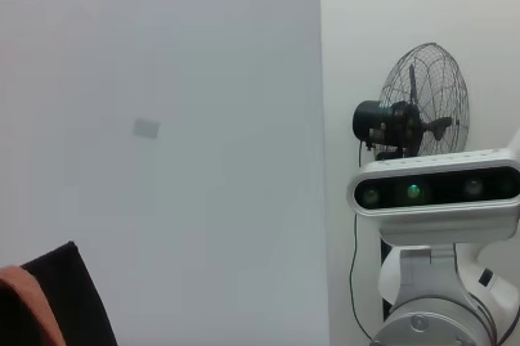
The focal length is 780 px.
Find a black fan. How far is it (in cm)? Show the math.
Location: (420, 117)
Endpoints: (358, 107), (466, 95)
Size in the image = √((466 − 358)² + (107 − 95)²) = 109 px
Physical size ≈ 32.3 cm
Distance = focal length × physical size ÷ size in the image = 780 × 32.3 ÷ 109 = 231.1 cm
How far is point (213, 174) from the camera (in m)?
0.863
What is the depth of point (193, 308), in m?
0.884
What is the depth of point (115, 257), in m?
0.900
